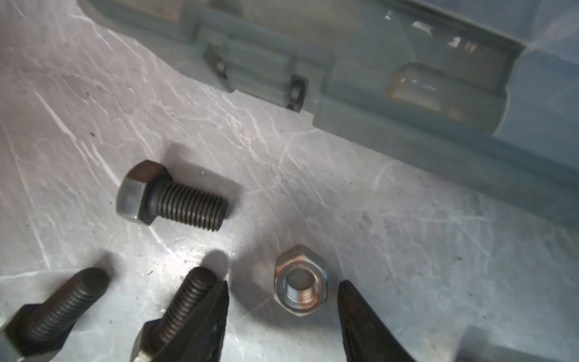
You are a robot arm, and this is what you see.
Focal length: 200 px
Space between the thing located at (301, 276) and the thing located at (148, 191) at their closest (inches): 1
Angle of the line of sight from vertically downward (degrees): 4
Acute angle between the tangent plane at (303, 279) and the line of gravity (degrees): 86
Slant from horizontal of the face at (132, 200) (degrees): 6
